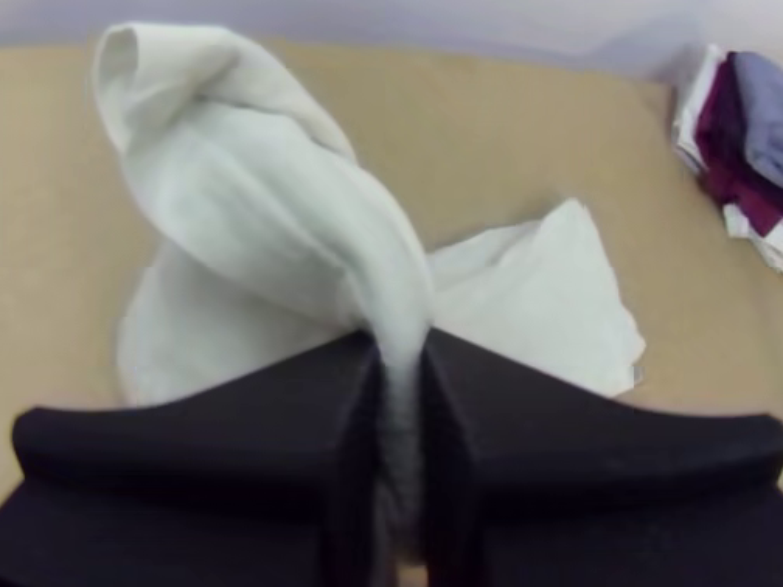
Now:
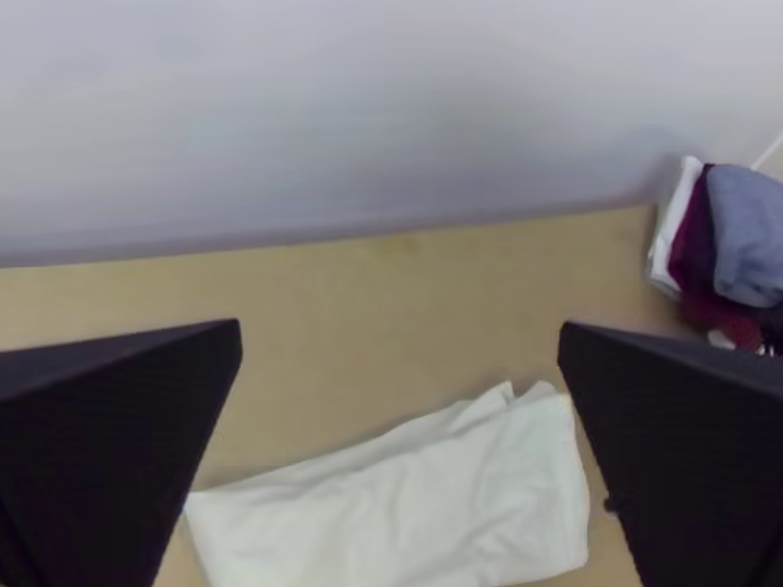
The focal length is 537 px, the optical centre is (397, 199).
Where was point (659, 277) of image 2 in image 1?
[685, 145]
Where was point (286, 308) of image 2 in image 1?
[353, 103]
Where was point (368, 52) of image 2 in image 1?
out of view
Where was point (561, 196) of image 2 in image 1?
[588, 62]
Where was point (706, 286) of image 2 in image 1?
[735, 153]
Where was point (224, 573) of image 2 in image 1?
hidden
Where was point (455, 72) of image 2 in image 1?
out of view
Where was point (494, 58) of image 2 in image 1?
out of view
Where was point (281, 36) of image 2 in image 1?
out of view
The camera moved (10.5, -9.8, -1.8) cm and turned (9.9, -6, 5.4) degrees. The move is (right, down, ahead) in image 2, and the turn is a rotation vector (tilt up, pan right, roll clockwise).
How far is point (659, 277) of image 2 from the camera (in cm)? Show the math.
In image 1: (685, 145)
Lens distortion: too large to triangulate
Depth by eye ≈ 58.9 cm
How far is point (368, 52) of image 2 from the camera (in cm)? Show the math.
In image 1: out of view, so can't triangulate
Depth by eye ≈ 41.7 cm
